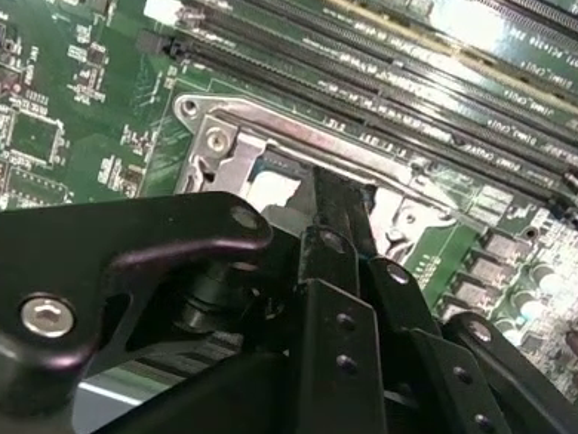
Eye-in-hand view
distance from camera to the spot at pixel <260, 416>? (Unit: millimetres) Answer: 76mm
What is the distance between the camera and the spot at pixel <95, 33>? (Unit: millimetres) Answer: 184mm
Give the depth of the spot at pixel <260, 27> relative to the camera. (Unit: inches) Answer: 7.1in
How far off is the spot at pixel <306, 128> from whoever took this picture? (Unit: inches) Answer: 7.6in
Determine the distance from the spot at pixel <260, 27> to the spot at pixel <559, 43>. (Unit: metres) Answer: 0.092m
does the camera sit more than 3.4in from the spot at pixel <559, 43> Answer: yes
